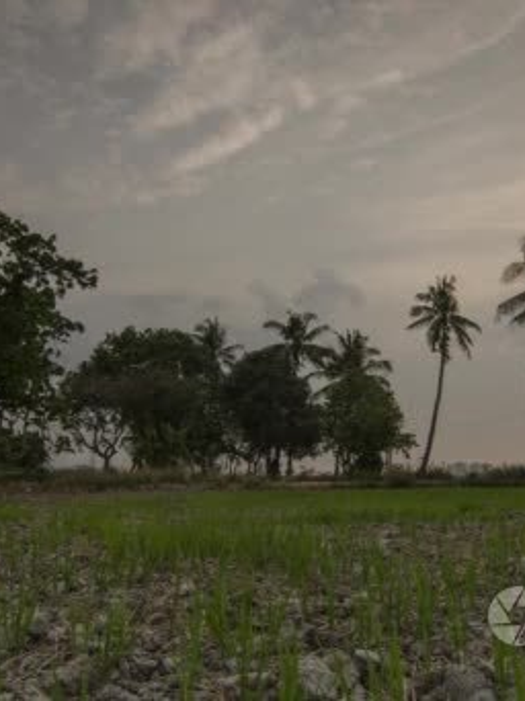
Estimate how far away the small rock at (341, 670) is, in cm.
391.4
